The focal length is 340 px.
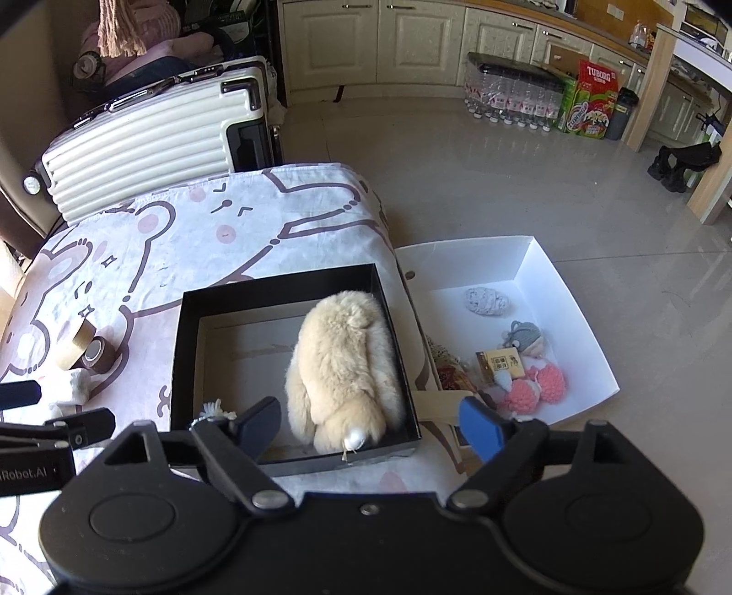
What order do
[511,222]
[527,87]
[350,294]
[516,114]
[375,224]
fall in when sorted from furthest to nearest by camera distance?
[516,114] → [527,87] → [511,222] → [375,224] → [350,294]

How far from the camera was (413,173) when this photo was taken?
2.762ft

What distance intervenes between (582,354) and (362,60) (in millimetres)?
1249

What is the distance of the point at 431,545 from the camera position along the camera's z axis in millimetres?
46

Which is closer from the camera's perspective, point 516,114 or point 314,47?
point 314,47

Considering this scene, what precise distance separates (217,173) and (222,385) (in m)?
0.407

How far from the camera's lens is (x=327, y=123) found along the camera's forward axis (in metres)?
1.033

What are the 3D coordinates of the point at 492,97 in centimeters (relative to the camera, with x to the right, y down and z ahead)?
(43.7, -81.4, 100.9)

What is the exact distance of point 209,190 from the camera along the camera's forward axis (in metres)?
0.501

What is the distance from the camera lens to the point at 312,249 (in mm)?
426

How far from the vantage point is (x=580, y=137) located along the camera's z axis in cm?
112.9

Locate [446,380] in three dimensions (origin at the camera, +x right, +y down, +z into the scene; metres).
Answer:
(0.096, 0.081, 0.439)

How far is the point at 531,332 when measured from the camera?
51.3 centimetres

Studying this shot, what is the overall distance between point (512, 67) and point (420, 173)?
2.189 feet

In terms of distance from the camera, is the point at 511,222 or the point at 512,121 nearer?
the point at 511,222

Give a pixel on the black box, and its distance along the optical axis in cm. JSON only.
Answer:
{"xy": [187, 357], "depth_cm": 28.4}

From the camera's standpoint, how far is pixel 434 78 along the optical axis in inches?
44.48

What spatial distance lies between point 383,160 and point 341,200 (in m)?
0.473

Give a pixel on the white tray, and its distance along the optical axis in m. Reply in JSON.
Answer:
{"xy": [562, 324], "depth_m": 0.490}

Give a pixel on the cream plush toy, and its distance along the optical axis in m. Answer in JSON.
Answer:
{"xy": [345, 366], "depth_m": 0.258}
